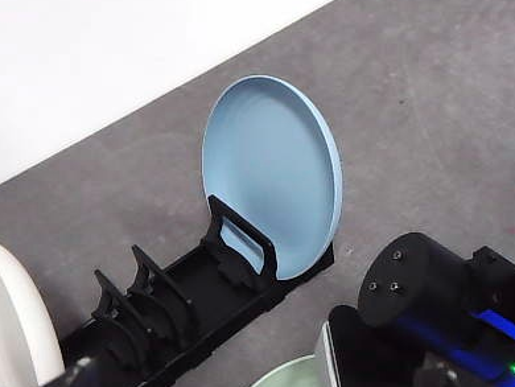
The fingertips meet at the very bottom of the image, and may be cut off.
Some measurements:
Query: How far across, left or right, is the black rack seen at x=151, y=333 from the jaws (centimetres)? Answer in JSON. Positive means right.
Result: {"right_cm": -9.8}
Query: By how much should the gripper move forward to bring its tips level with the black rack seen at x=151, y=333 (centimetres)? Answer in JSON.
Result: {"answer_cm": 36.9}
